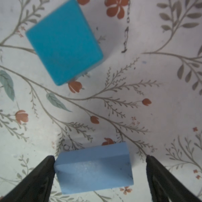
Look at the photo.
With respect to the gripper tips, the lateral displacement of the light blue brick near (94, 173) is 0.4 centimetres to the left.
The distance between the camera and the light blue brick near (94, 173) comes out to 8.8 centimetres.
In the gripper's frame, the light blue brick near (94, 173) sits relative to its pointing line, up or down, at 0.1 centimetres down.
